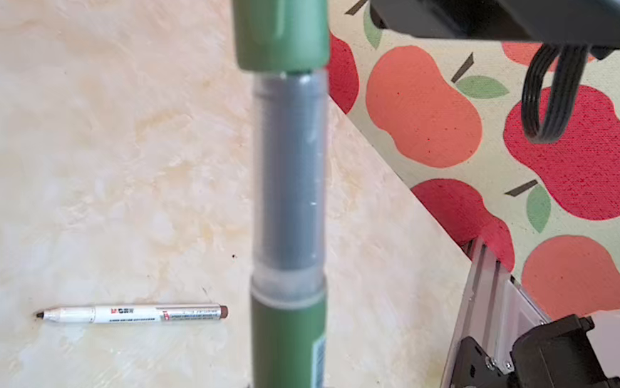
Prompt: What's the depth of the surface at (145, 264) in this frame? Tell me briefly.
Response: Maybe 35.4 cm.

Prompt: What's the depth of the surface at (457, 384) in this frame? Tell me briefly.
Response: Maybe 51.2 cm.

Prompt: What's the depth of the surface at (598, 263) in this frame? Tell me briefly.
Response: Maybe 69.8 cm.

